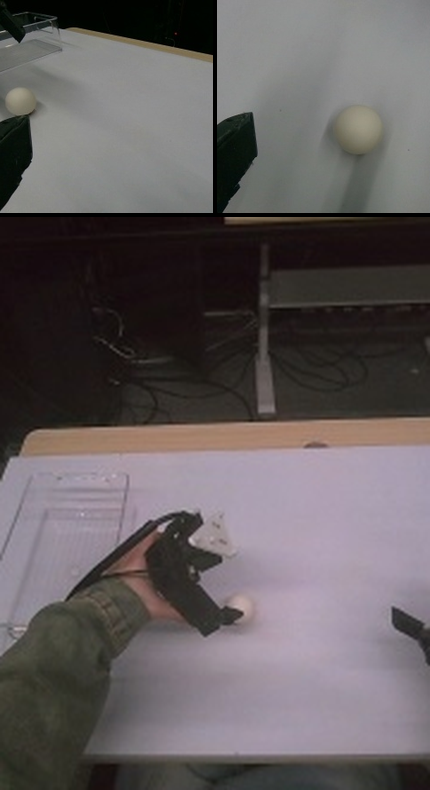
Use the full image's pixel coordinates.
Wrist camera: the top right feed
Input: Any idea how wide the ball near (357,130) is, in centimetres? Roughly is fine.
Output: Maybe 4 centimetres.
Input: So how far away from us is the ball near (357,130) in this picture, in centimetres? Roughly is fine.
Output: About 15 centimetres.
